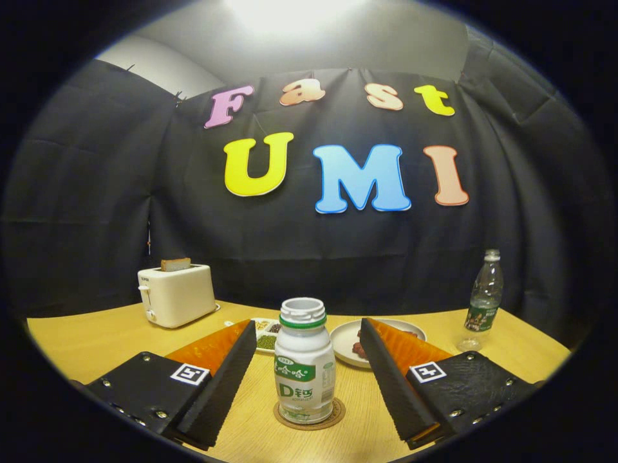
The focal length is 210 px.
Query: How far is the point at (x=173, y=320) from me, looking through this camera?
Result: approx. 36.2 cm
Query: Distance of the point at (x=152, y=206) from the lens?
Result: approx. 74.3 cm
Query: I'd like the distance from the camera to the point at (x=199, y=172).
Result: approx. 68.9 cm
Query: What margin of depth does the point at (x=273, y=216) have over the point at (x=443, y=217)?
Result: approx. 13.3 cm
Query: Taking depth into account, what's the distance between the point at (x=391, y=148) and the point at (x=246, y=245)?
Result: approx. 53.0 cm
